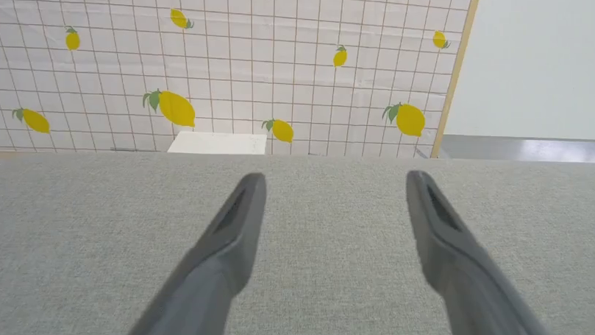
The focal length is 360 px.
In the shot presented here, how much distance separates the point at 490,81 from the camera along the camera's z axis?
104.2 cm

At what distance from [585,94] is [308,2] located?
3.112 feet

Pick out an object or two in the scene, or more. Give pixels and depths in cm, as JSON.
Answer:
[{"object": "lemon-print tiled wall panel", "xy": [183, 31], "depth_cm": 80.9}]

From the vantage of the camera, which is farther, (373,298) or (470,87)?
(470,87)

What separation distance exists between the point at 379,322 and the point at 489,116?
3.503 ft

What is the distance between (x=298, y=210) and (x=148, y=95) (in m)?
0.69

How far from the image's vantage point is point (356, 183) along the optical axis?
37.5 centimetres

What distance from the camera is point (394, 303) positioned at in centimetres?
24.5

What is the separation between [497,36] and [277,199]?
3.094 feet

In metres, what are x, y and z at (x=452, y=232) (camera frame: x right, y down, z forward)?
(0.042, 0.018, 0.096)

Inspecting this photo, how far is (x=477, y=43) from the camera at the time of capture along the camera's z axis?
978 mm

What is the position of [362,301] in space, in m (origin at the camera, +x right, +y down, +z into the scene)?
(0.045, 0.091, 0.246)

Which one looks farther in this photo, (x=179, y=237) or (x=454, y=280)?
(x=179, y=237)

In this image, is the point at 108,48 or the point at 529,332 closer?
the point at 529,332

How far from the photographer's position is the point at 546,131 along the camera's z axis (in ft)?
3.75

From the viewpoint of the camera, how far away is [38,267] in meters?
0.27

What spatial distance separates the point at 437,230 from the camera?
0.322ft

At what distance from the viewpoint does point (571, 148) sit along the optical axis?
118.7 centimetres
